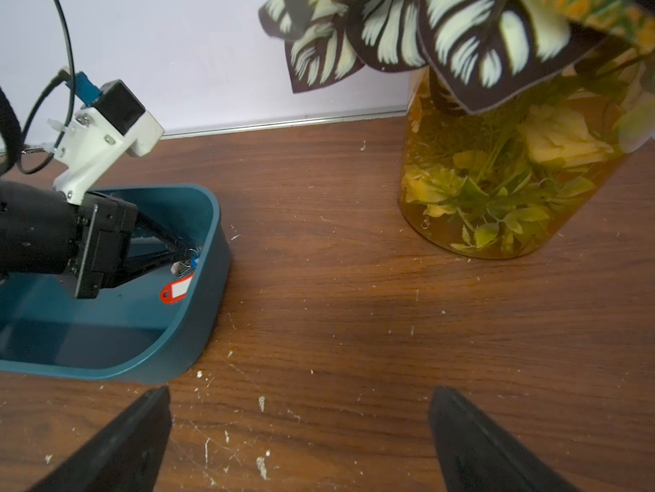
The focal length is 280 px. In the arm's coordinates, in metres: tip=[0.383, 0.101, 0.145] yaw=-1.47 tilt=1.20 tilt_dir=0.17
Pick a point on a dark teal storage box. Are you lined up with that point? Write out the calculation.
Dark teal storage box: pixel (20, 328)
Going straight down, the gripper lands at: (322, 461)
Gap right in the picture ~ -0.302 m
Gap up in the picture ~ 0.106 m
Picture right, in the arm's axes = (cos(yaw), sin(yaw)) = (cos(-1.47), sin(-1.47)) = (0.101, -0.995)
Picture up, in the arm's axes = (-sin(yaw), cos(yaw)) = (0.995, 0.101)
Move = gap right * picture right + gap up * picture up = -0.302 * (0.101, -0.995) + 0.106 * (0.995, 0.101) = (0.075, 0.311) m
New position = tip + move = (0.383, 0.101) + (0.075, 0.311) = (0.458, 0.412) m
Distance to move = sqrt(0.075**2 + 0.311**2) = 0.320 m
Lined up (within 0.02 m)? 0.320 >= 0.02, so no
